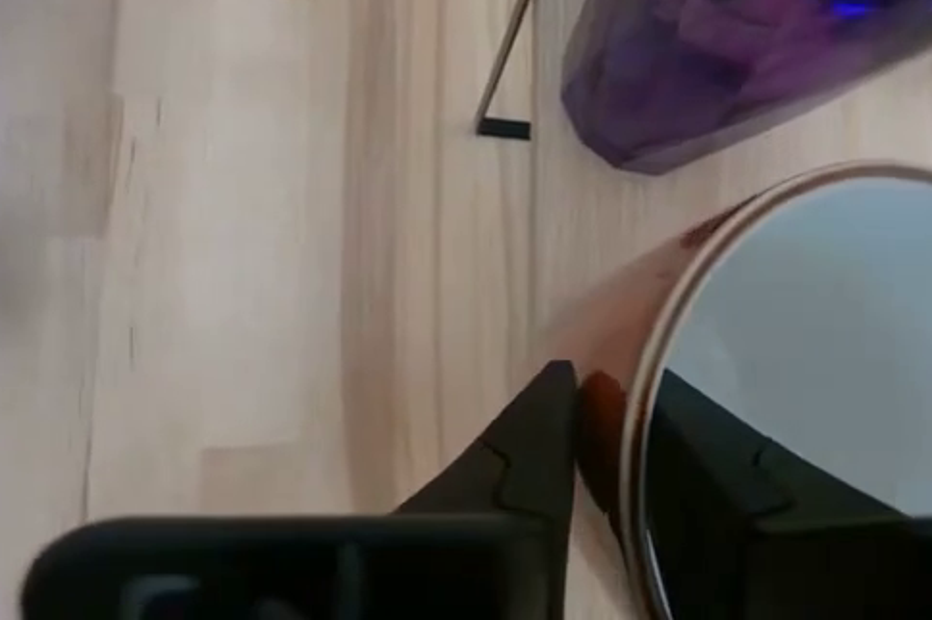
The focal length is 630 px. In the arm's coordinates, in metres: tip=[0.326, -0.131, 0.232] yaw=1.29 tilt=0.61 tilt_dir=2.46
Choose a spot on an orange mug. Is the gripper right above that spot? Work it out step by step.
Orange mug: pixel (882, 389)
Where the gripper would land: (455, 395)
Offset right in the image: about 0.060 m
Offset up in the image: about 0.000 m
Image right, in the arm's axes = (cos(yaw), sin(yaw)) = (cos(1.29), sin(1.29)) = (0.277, 0.961)
Image up, in the arm's axes = (-sin(yaw), cos(yaw)) = (-0.961, 0.277)
Move = offset right * image right + offset up * image up = 0.060 * (0.277, 0.961) + 0.000 * (-0.961, 0.277) = (0.017, 0.058) m
Goal = tip + move = (0.326, -0.131) + (0.017, 0.058) = (0.343, -0.073) m
Distance to move = sqrt(0.017^2 + 0.058^2) = 0.060 m
Lined up (within 0.02 m)? 0.060 >= 0.02, so no
